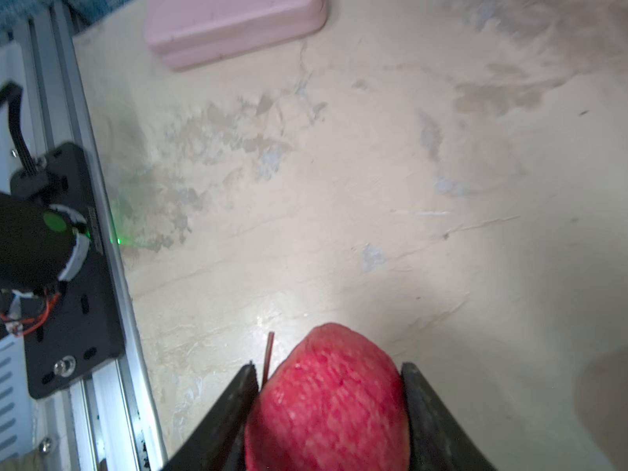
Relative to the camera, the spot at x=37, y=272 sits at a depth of 20 centimetres.
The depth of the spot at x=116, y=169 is 25 centimetres.
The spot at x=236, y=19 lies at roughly 22 centimetres from the camera.
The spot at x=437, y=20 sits 21 centimetres from the camera.
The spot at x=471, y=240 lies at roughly 17 centimetres from the camera.
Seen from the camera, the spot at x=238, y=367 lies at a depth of 18 centimetres.
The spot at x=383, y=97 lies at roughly 20 centimetres from the camera.
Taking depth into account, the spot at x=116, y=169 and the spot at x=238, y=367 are 20 centimetres apart.
